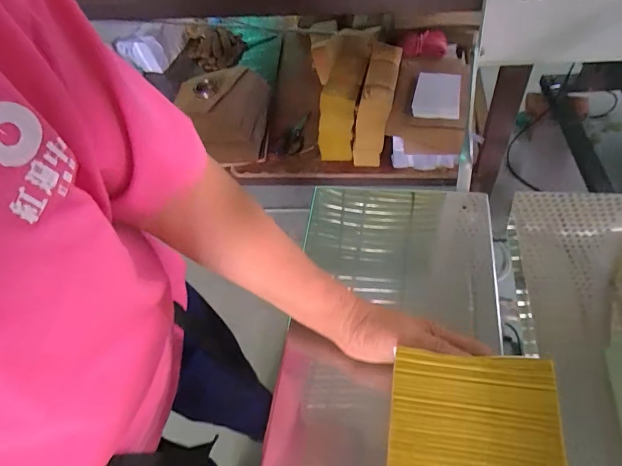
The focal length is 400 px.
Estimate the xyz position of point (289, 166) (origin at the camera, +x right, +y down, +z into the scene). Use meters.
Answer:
(-0.055, -0.191, 1.136)

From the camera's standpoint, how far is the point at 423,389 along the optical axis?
28.9 centimetres

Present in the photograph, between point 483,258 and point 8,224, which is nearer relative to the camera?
point 8,224

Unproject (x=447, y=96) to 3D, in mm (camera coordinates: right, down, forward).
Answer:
(336, -336, 914)

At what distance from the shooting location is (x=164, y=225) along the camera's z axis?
1.255ft

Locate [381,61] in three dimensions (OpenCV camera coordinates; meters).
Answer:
(0.185, -0.444, 0.979)

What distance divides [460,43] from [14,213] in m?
1.183

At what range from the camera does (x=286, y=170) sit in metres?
1.131

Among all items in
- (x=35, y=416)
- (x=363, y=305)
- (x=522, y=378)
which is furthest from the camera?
(x=363, y=305)

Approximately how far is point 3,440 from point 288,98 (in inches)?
56.19

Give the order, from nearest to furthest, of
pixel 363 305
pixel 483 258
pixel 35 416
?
pixel 35 416 → pixel 363 305 → pixel 483 258

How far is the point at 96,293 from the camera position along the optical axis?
25.8 centimetres

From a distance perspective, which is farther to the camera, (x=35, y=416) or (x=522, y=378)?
(x=522, y=378)

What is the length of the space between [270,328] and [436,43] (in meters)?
0.998

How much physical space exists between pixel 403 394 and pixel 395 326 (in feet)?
0.234

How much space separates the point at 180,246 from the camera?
39.9cm

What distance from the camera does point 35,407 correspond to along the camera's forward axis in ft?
0.734

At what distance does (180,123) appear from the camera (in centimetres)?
34.4

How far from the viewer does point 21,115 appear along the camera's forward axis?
0.203 m

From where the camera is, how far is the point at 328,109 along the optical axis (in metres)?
1.002

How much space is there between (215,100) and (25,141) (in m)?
1.009

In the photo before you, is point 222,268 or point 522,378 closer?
point 522,378

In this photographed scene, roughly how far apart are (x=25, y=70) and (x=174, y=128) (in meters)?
0.137
